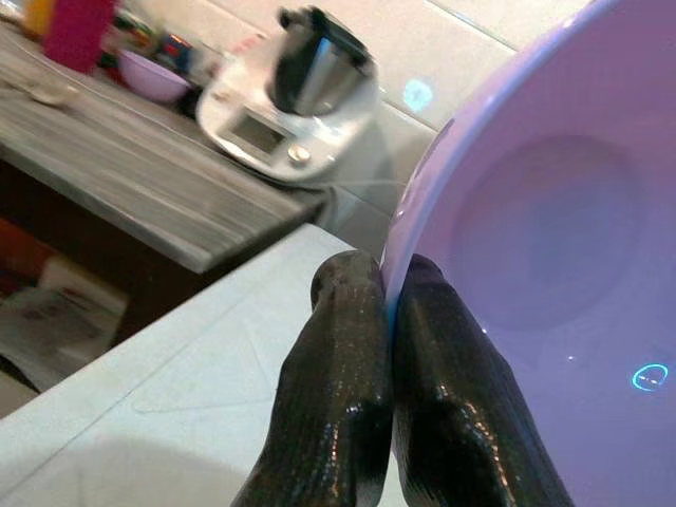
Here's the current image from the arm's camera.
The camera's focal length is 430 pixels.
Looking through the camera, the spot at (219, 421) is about 231 millimeters away.
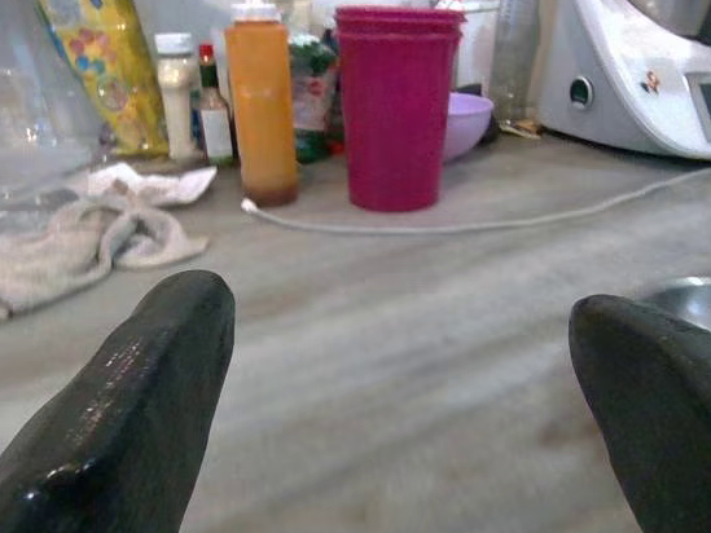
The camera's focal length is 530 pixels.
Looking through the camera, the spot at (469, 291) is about 339 millimeters away.
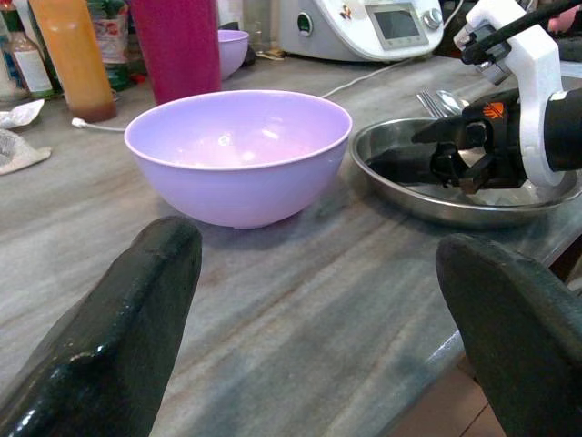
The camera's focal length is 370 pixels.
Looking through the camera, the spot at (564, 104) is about 197 millimeters away.
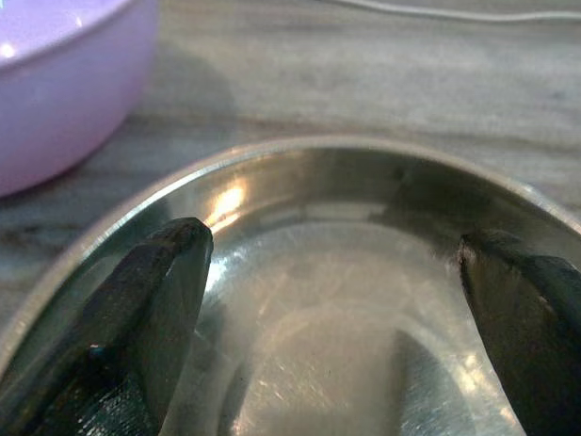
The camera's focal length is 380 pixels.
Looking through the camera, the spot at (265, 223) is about 127 millimeters away.
